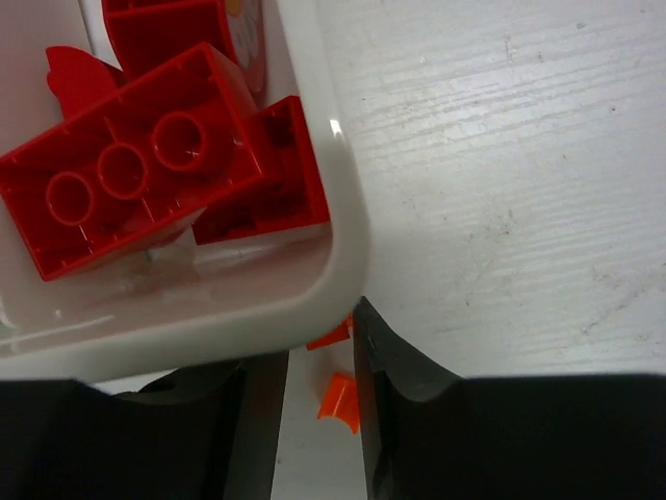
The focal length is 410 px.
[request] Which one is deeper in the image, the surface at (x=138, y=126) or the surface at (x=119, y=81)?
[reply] the surface at (x=119, y=81)
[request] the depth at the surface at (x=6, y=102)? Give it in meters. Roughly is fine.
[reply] 0.11 m
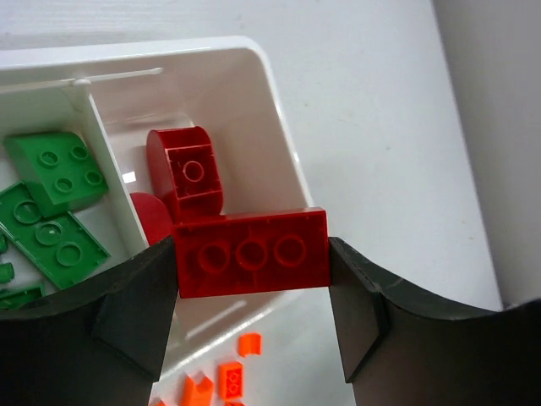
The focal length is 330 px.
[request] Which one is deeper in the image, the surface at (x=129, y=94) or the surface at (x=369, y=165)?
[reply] the surface at (x=369, y=165)
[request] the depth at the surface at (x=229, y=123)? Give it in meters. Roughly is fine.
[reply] 0.21 m
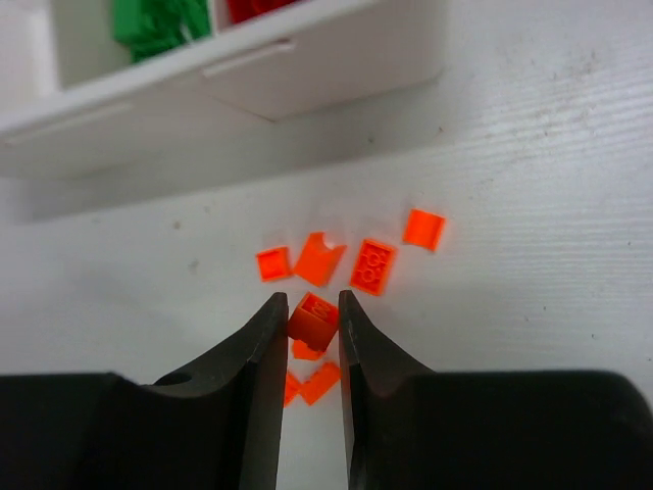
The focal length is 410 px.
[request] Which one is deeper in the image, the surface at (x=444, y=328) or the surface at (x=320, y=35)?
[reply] the surface at (x=444, y=328)
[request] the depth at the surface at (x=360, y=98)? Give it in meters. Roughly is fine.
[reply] 0.20 m
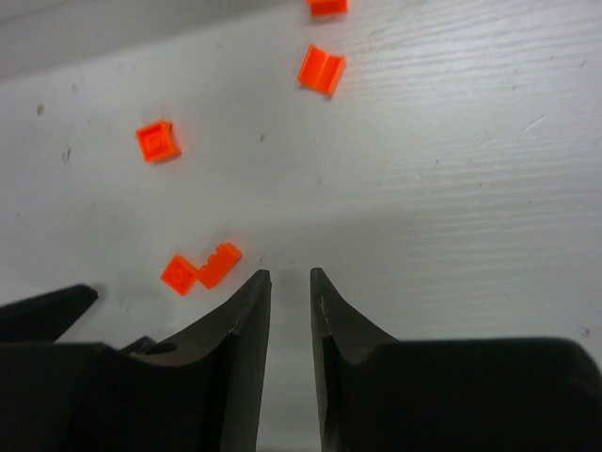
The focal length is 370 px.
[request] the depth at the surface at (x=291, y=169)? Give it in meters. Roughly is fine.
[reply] 0.17 m
